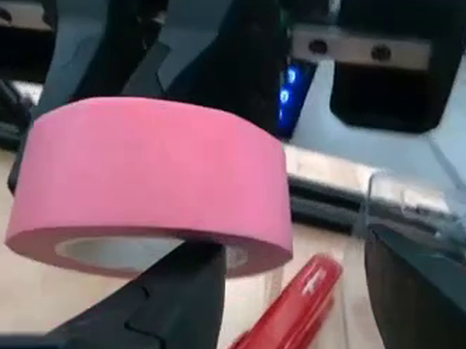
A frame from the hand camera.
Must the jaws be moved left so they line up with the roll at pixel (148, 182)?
yep
